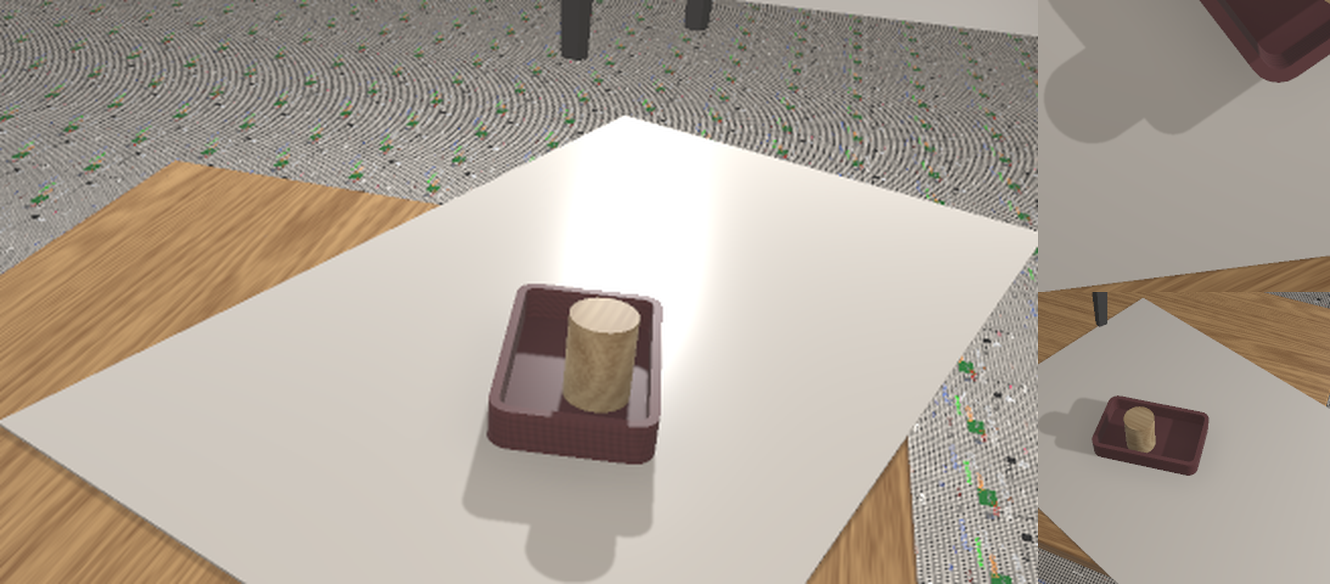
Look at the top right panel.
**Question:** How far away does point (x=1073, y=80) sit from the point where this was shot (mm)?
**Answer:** Around 360mm

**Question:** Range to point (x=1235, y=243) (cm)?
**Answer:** Around 39.4cm

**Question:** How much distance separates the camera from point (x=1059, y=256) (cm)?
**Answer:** Around 40.0cm

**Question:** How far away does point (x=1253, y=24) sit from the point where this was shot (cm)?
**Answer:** Around 34.2cm

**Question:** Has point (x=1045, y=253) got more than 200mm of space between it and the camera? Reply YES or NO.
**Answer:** YES

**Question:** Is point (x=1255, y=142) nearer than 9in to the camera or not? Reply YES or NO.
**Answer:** NO

